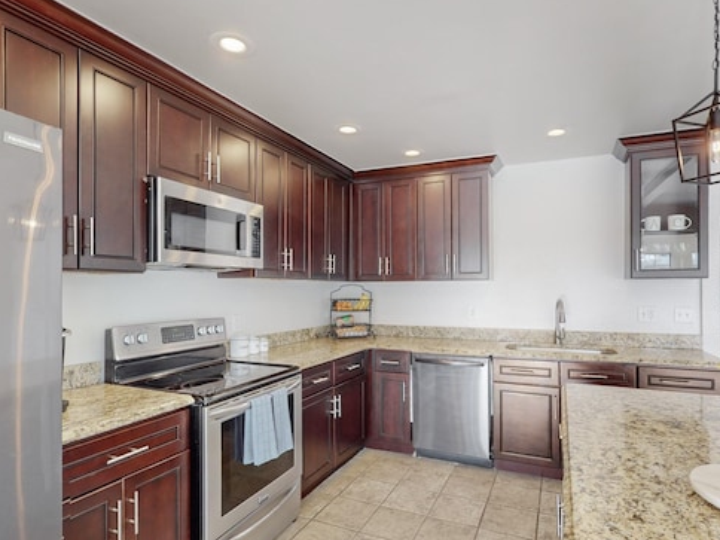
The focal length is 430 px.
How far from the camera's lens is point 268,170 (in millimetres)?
2951

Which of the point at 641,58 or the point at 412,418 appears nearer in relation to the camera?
the point at 641,58

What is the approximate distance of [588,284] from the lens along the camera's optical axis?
357 cm

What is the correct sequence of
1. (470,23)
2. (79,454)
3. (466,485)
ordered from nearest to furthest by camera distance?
1. (79,454)
2. (470,23)
3. (466,485)

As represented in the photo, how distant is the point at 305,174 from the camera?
3389mm

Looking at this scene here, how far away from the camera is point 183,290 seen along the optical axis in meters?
2.67

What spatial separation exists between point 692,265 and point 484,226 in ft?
4.87

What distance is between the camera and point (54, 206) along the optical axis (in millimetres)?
1268

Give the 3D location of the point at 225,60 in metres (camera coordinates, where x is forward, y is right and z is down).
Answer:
(2.14, -0.65, -1.01)

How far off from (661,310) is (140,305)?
12.1ft

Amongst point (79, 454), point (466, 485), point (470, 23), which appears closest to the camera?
point (79, 454)

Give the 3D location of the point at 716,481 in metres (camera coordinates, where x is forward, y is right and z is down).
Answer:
(0.99, 0.83, 0.50)

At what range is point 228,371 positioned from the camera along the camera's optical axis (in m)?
2.49

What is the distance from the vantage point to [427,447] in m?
3.41

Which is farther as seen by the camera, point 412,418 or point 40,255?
point 412,418

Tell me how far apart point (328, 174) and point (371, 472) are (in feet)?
7.87

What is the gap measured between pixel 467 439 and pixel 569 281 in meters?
1.56

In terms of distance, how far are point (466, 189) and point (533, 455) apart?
7.06ft

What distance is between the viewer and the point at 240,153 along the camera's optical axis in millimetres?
2697

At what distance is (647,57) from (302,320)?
2953 mm

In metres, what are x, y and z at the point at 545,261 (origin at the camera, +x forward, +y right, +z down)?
(3.72, 1.59, -0.07)

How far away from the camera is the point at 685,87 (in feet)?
7.68

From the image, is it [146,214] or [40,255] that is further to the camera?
[146,214]
